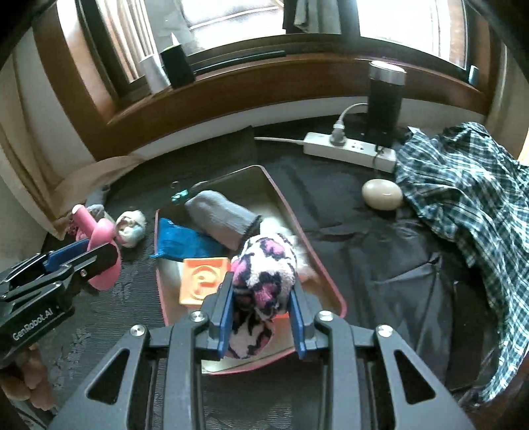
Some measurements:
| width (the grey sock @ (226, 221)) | 5.2 cm |
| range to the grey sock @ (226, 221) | 24.8 cm |
